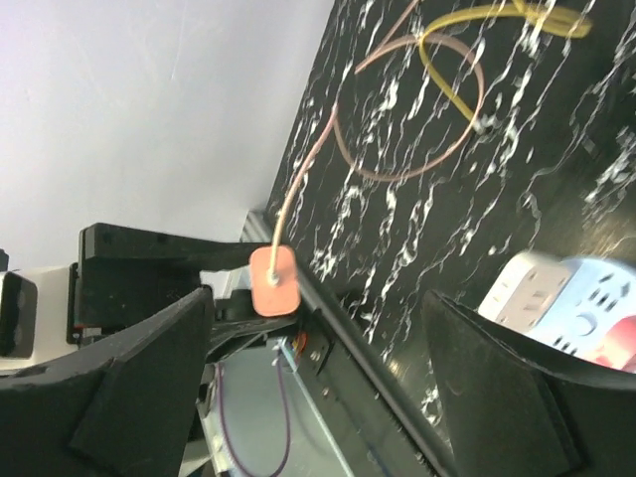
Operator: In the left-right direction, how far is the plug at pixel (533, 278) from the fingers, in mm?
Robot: It's 152 mm to the right.
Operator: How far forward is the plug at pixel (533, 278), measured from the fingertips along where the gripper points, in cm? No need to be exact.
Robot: About 8 cm.
